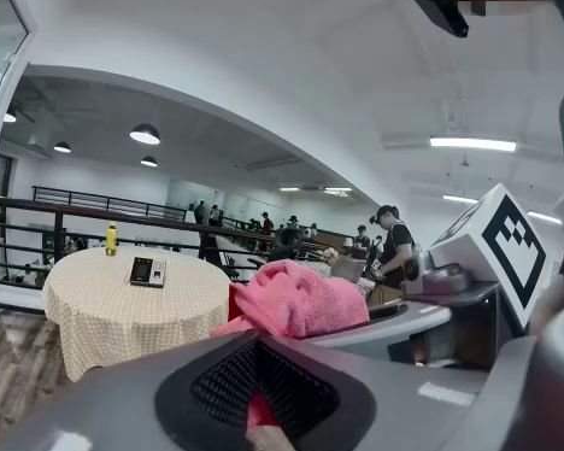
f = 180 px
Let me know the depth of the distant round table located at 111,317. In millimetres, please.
416 millimetres
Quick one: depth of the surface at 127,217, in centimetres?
133.5 centimetres
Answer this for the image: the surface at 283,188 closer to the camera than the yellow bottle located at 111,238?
no
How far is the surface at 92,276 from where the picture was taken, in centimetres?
60.1 centimetres
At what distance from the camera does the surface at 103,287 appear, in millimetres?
560 millimetres
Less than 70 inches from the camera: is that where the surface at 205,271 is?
yes
